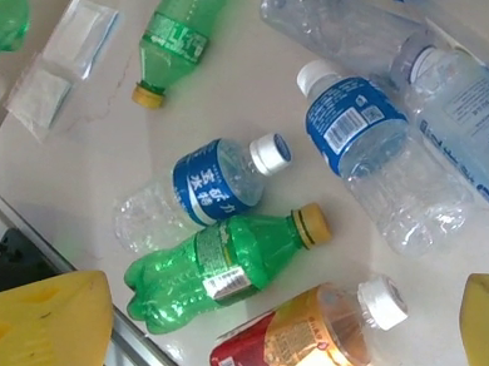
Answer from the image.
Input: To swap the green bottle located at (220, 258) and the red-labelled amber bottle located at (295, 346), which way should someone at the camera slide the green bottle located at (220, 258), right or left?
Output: right
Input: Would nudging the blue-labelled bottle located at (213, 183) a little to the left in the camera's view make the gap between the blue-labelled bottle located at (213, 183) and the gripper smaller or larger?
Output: larger
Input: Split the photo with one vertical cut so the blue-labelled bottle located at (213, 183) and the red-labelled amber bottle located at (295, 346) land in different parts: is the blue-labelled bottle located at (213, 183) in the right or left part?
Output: left
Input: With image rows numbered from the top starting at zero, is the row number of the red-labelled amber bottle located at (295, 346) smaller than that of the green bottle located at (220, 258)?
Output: no
